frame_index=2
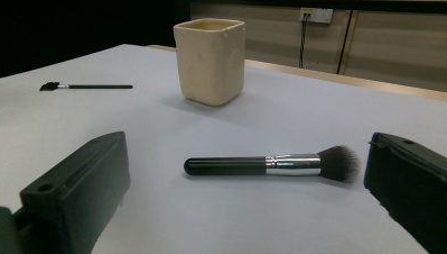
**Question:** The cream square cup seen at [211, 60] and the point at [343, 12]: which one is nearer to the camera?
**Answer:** the cream square cup seen at [211, 60]

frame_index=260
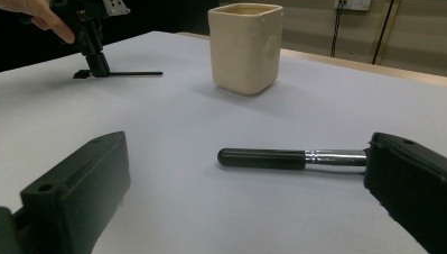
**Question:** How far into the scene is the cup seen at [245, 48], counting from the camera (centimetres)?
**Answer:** 30.1 centimetres

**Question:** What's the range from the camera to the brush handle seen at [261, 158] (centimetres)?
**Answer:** 22.1 centimetres

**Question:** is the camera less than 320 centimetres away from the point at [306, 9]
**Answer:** yep

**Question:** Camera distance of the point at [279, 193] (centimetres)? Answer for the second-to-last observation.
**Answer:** 22.0 centimetres

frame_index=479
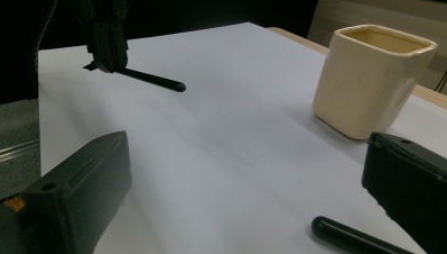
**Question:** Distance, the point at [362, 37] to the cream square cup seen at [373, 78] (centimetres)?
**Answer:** 8.7 centimetres

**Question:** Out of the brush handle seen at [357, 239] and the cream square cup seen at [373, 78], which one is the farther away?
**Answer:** the cream square cup

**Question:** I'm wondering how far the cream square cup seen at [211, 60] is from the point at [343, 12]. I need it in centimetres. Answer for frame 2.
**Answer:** 127.4 centimetres

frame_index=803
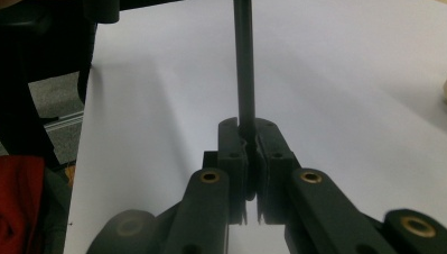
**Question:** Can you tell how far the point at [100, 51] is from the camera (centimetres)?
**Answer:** 33.3 centimetres

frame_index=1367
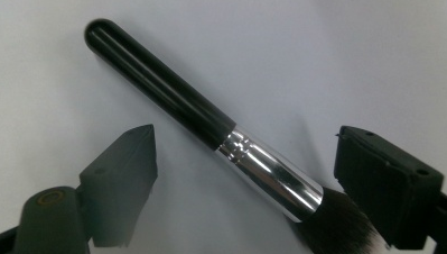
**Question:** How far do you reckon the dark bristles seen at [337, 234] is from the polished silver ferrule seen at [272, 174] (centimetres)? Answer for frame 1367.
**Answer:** 3.8 centimetres

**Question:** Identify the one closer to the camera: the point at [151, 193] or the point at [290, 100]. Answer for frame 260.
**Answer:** the point at [151, 193]

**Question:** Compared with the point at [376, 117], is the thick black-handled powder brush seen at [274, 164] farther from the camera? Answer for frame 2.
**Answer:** nope

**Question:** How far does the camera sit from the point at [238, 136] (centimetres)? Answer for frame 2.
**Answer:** 29.5 centimetres

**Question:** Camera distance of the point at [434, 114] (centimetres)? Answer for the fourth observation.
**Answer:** 20.2 centimetres

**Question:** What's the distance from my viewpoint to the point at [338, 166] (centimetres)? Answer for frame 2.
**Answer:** 21.9 centimetres

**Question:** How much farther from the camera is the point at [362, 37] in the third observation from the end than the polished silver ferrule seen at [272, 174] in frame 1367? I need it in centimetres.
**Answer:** 18.4 centimetres

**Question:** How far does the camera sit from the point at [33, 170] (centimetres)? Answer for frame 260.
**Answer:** 23.9 centimetres

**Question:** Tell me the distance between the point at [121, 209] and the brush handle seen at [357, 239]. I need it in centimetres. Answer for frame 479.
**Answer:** 18.8 centimetres

